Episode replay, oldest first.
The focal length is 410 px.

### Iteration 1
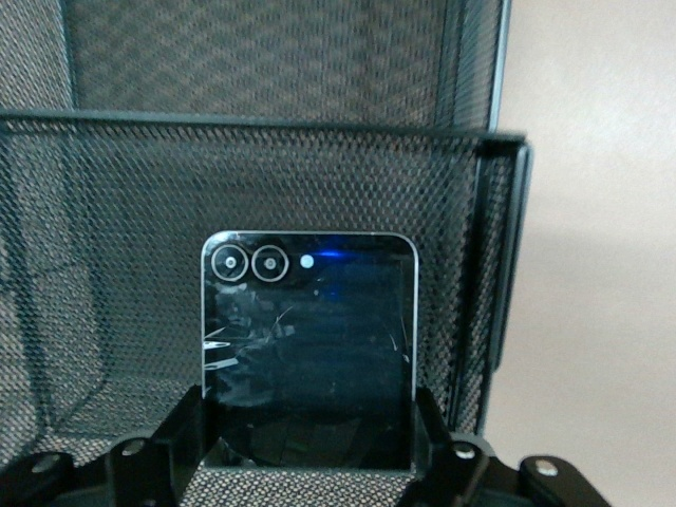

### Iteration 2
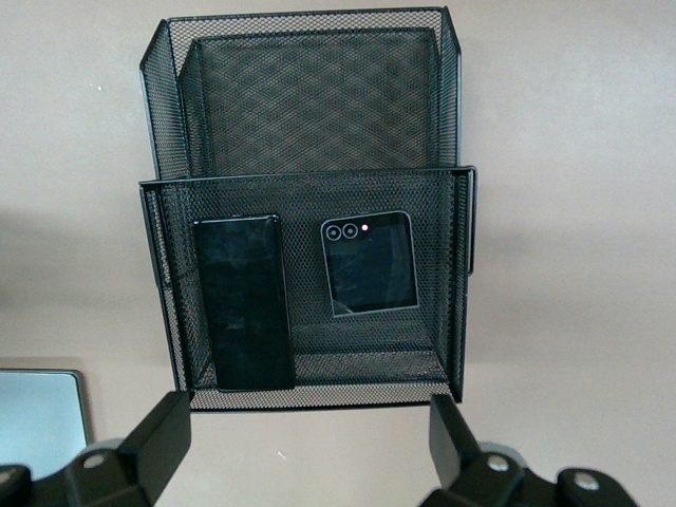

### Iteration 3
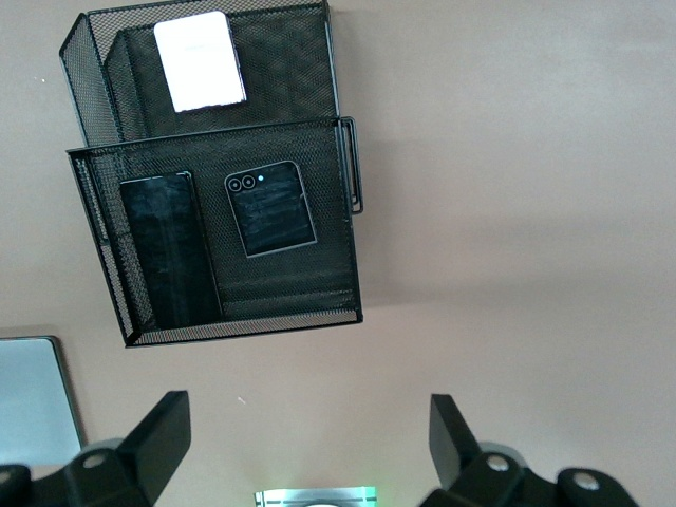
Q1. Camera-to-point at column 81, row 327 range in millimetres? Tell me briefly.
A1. 573 mm from the camera.

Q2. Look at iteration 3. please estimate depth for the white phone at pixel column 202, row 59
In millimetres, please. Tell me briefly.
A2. I'd estimate 406 mm.

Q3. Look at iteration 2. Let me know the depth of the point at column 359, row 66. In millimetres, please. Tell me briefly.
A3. Depth: 420 mm.

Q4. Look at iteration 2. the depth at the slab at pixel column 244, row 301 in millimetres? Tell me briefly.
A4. 337 mm from the camera.

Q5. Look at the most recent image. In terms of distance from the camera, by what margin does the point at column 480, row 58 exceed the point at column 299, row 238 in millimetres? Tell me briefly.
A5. I'd say 85 mm.

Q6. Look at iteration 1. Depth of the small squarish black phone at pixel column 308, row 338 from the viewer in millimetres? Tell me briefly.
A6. It's roughly 144 mm from the lens.

